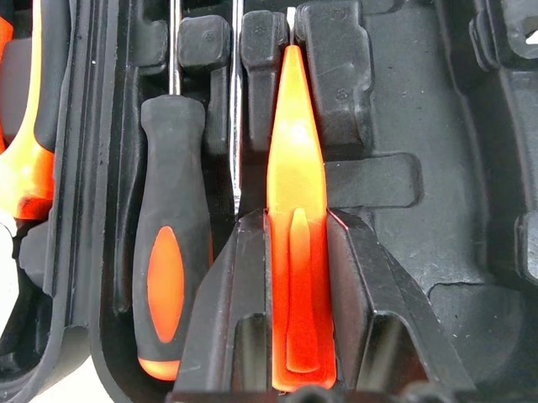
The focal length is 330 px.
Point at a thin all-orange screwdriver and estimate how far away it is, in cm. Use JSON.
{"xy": [303, 342], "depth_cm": 8.6}
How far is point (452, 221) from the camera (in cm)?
10.8
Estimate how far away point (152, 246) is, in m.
0.100
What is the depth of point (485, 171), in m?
0.106
